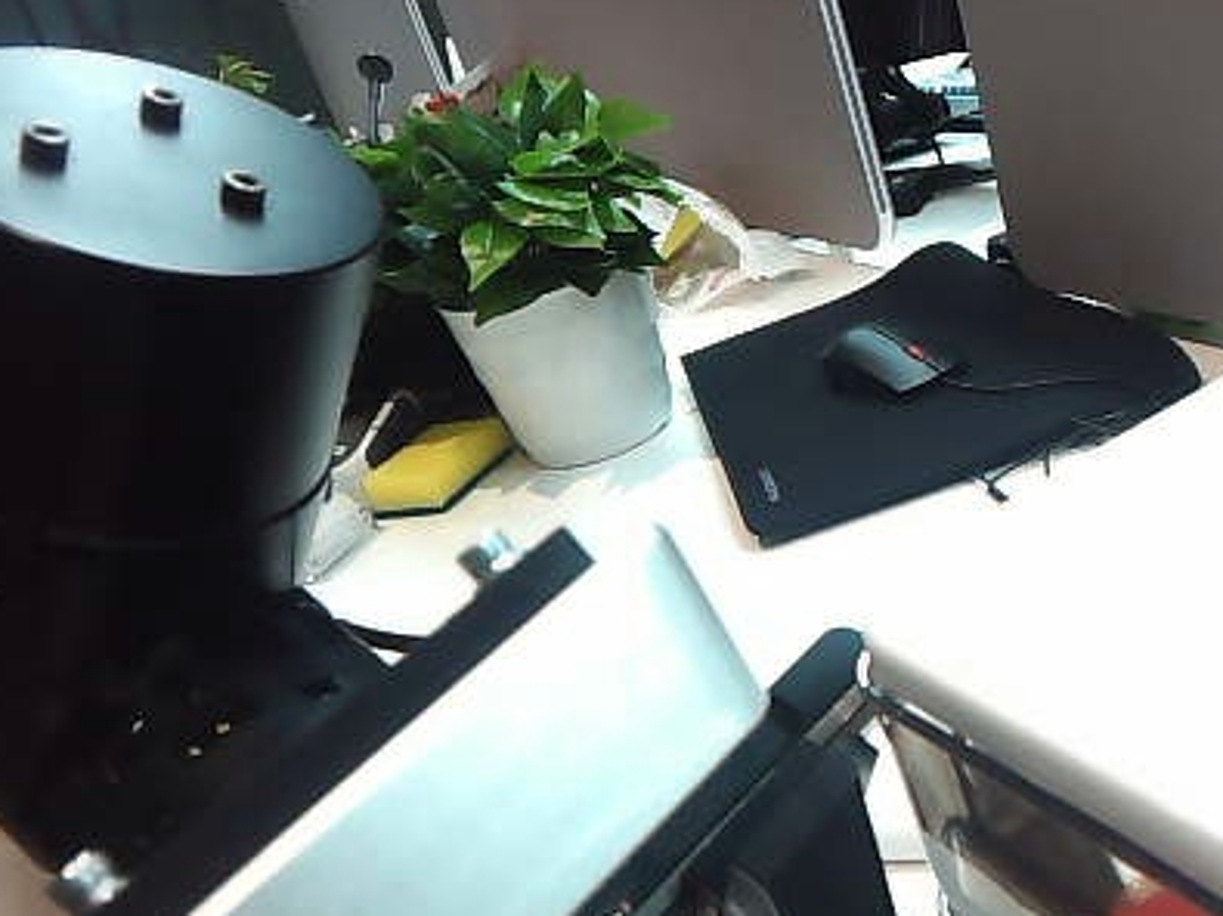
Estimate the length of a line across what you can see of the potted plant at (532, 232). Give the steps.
Actual span ≈ 26.0 cm
Edge pixels: (499, 92), (587, 462)
Span in pixels = √((587 − 499)² + (462 − 92)²) = 380 px
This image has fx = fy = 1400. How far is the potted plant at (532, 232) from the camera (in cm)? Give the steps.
Distance from the camera = focal length × actual span ÷ span in pixels = 1400 × 26.0 ÷ 380 = 95.8 cm
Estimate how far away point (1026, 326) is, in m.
0.95
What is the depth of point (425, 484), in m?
1.02
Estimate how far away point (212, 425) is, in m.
0.19
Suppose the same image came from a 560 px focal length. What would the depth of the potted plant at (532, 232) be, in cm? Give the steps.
Distance from the camera = focal length × actual span ÷ span in pixels = 560 × 26.0 ÷ 380 = 38.3 cm
